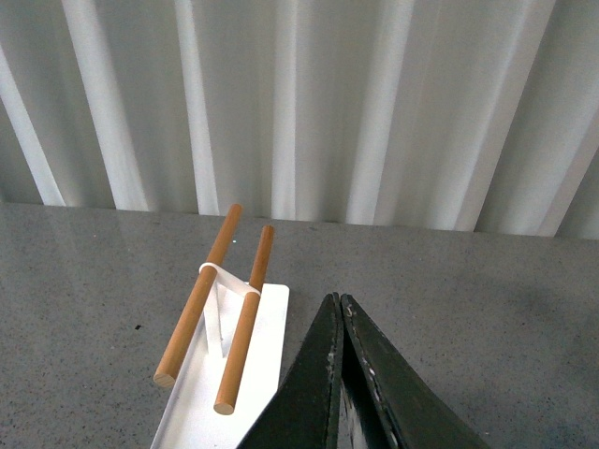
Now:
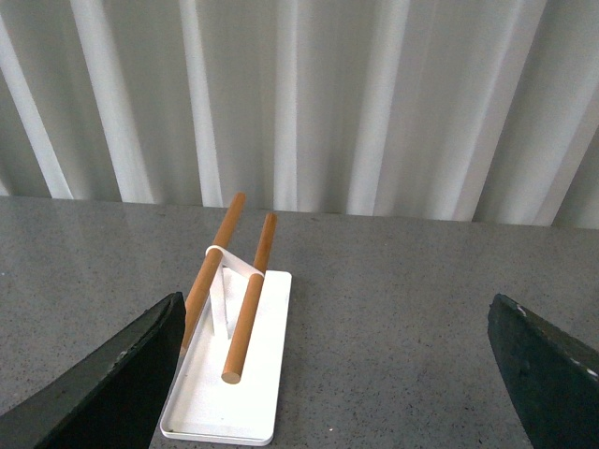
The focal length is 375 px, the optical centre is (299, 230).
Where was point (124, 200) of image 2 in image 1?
[117, 207]
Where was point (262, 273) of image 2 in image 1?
[258, 291]
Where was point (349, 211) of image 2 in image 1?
[349, 220]
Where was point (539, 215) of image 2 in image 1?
[543, 225]
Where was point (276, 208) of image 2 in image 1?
[274, 216]
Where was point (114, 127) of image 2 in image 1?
[107, 133]
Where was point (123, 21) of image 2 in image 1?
[116, 24]
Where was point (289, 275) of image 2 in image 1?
[287, 288]
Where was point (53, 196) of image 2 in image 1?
[45, 203]
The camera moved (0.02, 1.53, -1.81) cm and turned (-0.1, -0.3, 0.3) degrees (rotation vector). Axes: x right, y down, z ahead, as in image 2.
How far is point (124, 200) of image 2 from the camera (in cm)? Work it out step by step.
In image 1: (117, 207)
Lens distortion: small
With the camera's turn undone = (117, 207) rotated by (0.1, 0.3, -0.3) degrees = (119, 207)
Shift in y = 207 − 200 = 7 px, too small to triangulate
Estimated depth ≈ 73.4 cm
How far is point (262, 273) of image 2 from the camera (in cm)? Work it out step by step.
In image 1: (258, 291)
Lens distortion: small
With the camera's turn undone = (258, 291) rotated by (0.1, 0.3, -0.3) degrees = (260, 291)
Shift in y = 291 − 273 = 18 px
Pixels from centre = 291 − 230 = 61 px
Depth = (focal length × move down − pixels from centre × move ahead) ÷ shift = (375 × 1.53 − 61 × (-1.81)) ÷ 18 = (573.75 − (-110.41)) ÷ 18 = 684.16 ÷ 18 = 38.0 cm
